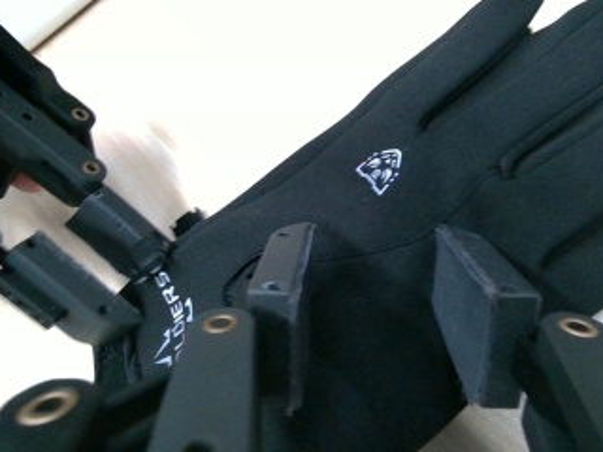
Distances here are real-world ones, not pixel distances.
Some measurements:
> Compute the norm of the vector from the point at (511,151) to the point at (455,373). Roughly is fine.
2 inches
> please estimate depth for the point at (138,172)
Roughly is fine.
Estimated at 8 inches.
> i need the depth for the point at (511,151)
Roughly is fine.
The camera is 4 inches from the point at (511,151).
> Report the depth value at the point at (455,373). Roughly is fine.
About 4 inches from the camera.
